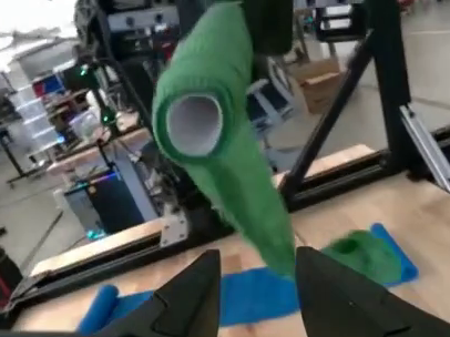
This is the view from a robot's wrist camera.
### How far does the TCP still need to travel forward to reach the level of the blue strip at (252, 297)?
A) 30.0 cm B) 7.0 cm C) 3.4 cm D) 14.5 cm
A) 30.0 cm

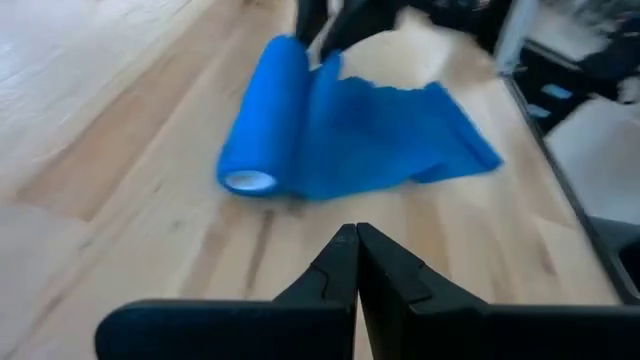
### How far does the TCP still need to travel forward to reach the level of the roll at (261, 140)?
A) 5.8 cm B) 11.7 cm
A) 5.8 cm

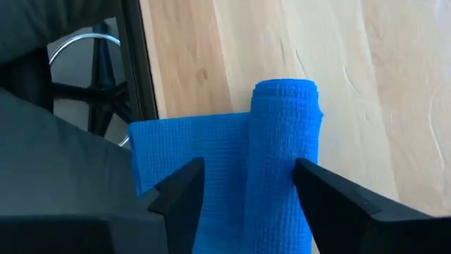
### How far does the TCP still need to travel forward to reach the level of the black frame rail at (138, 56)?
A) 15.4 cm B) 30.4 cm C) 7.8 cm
C) 7.8 cm

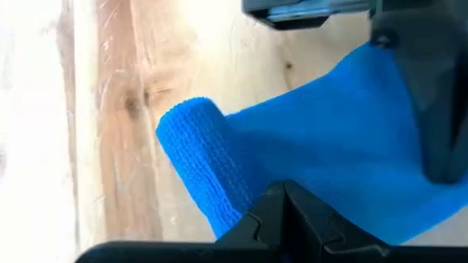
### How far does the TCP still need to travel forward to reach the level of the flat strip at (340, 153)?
0.6 cm

